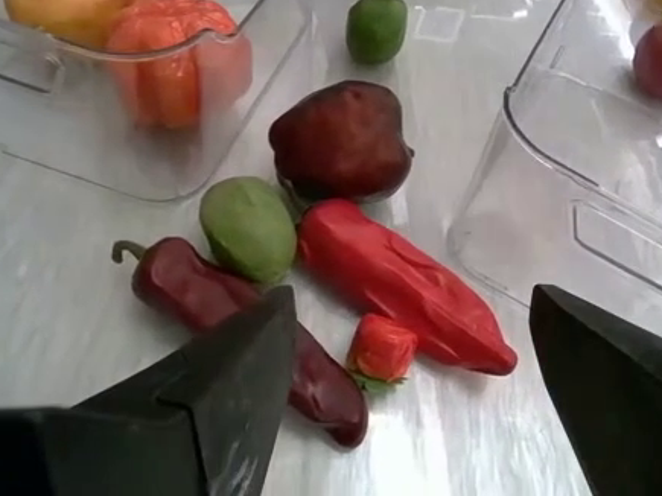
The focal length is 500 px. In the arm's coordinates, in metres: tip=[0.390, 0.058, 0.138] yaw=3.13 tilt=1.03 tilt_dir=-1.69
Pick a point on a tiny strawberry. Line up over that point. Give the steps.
Tiny strawberry: pixel (382, 347)
Where the gripper would land: (339, 456)
Error right in the image ≈ 0.015 m
Error up in the image ≈ 0.040 m
Image right, in the arm's axes = (cos(yaw), sin(yaw)) = (cos(3.13), sin(3.13)) = (-1.000, 0.012)
Image up, in the arm's axes = (-sin(yaw), cos(yaw)) = (-0.012, -1.000)
Move = error right · image right + error up · image up = 0.015 · (-1.000, 0.012) + 0.040 · (-0.012, -1.000) = (-0.015, -0.040) m
New position = tip + move = (0.390, 0.058) + (-0.015, -0.040) = (0.375, 0.018) m
Distance to move = √((-0.015)² + (-0.040)²) = 0.043 m
Lined up to begin with (within 0.02 m)? 0.043 ≥ 0.02, so no
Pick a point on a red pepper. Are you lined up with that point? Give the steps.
Red pepper: pixel (399, 283)
Where the gripper would land: (339, 456)
Error right in the image ≈ 0.022 m
Error up in the image ≈ 0.071 m
Image right, in the arm's axes = (cos(yaw), sin(yaw)) = (cos(3.13), sin(3.13)) = (-1.000, 0.012)
Image up, in the arm's axes = (-sin(yaw), cos(yaw)) = (-0.012, -1.000)
Move = error right · image right + error up · image up = 0.022 · (-1.000, 0.012) + 0.071 · (-0.012, -1.000) = (-0.023, -0.071) m
New position = tip + move = (0.390, 0.058) + (-0.023, -0.071) = (0.367, -0.013) m
Distance to move = √((-0.023)² + (-0.071)²) = 0.075 m
Lined up (within 0.02 m)? 0.075 ≥ 0.02, so no
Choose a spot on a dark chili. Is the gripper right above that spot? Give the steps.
Dark chili: pixel (190, 286)
Where the gripper would land: (339, 456)
Error right in the image ≈ -0.072 m
Error up in the image ≈ 0.056 m
Image right, in the arm's axes = (cos(yaw), sin(yaw)) = (cos(3.13), sin(3.13)) = (-1.000, 0.012)
Image up, in the arm's axes = (-sin(yaw), cos(yaw)) = (-0.012, -1.000)
Move = error right · image right + error up · image up = -0.072 · (-1.000, 0.012) + 0.056 · (-0.012, -1.000) = (0.071, -0.057) m
New position = tip + move = (0.390, 0.058) + (0.071, -0.057) = (0.461, 0.001) m
Distance to move = √(0.071² + (-0.057)²) = 0.091 m
Lined up (within 0.02 m)? 0.091 ≥ 0.02, so no
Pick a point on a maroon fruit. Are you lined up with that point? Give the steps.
Maroon fruit: pixel (338, 140)
Where the gripper would land: (339, 456)
Error right in the image ≈ -0.014 m
Error up in the image ≈ 0.131 m
Image right, in the arm's axes = (cos(yaw), sin(yaw)) = (cos(3.13), sin(3.13)) = (-1.000, 0.012)
Image up, in the arm's axes = (-sin(yaw), cos(yaw)) = (-0.012, -1.000)
Move = error right · image right + error up · image up = -0.014 · (-1.000, 0.012) + 0.131 · (-0.012, -1.000) = (0.012, -0.131) m
New position = tip + move = (0.390, 0.058) + (0.012, -0.131) = (0.402, -0.073) m
Distance to move = √(0.012² + (-0.131)²) = 0.132 m
Lined up (within 0.02 m)? 0.132 ≥ 0.02, so no
